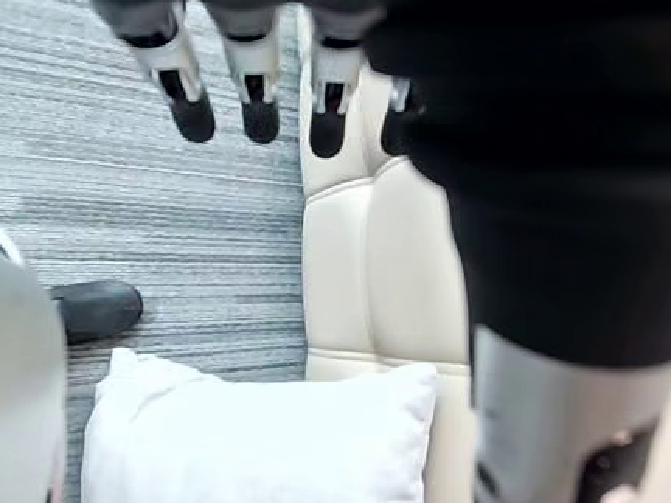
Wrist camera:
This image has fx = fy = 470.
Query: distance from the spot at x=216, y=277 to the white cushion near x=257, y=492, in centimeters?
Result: Close to 32.0 centimeters.
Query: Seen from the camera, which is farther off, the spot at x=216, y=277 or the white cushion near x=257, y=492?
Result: The spot at x=216, y=277, I'd say.
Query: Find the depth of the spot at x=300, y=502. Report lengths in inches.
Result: 12.6 inches, roughly.
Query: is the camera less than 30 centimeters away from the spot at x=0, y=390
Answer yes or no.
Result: Yes
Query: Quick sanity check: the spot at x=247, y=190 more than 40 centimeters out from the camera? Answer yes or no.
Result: Yes
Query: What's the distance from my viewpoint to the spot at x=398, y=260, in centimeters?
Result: Close to 41.7 centimeters.
